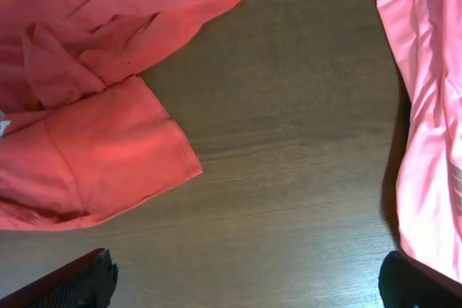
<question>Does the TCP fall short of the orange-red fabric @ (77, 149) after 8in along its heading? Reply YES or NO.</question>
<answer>YES</answer>
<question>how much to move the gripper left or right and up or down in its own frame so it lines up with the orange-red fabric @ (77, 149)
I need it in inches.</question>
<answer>8.1in to the left, 2.5in down</answer>
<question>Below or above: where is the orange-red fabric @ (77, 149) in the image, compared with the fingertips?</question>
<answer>above</answer>
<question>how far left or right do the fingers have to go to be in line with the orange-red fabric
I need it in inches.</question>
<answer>8.1in to the left</answer>
